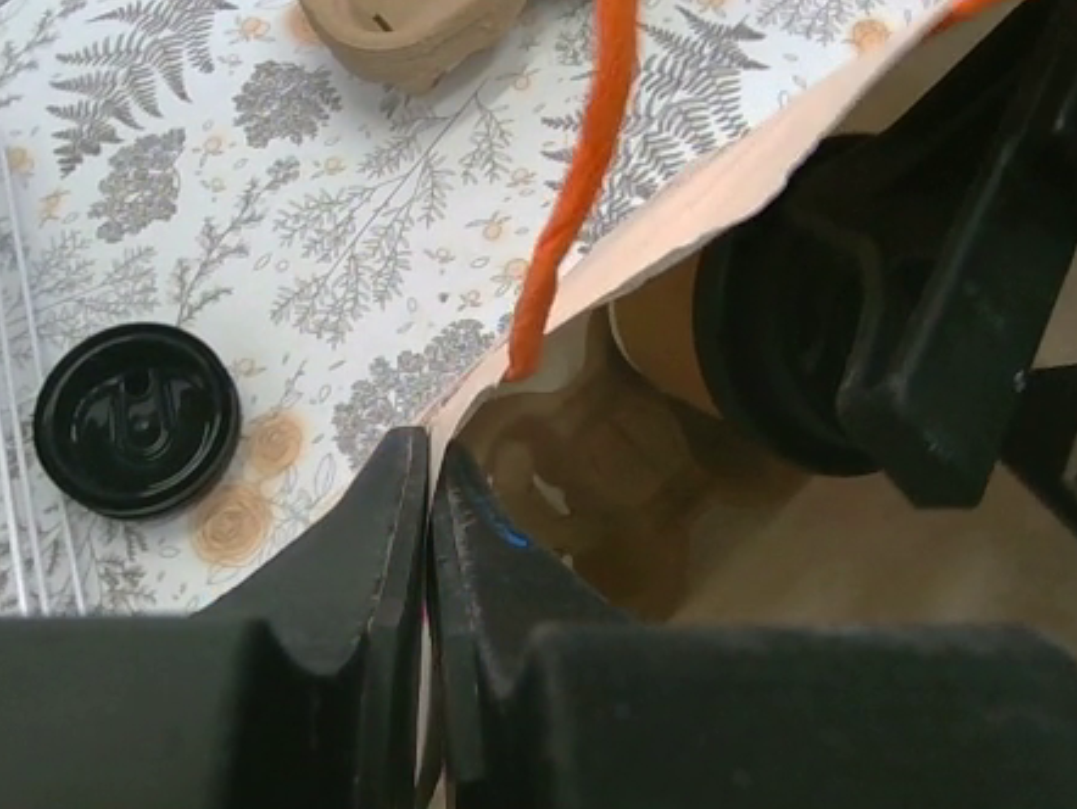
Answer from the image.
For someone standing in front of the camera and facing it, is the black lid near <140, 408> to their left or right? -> Right
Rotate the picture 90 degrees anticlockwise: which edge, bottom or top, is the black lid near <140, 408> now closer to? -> Bottom
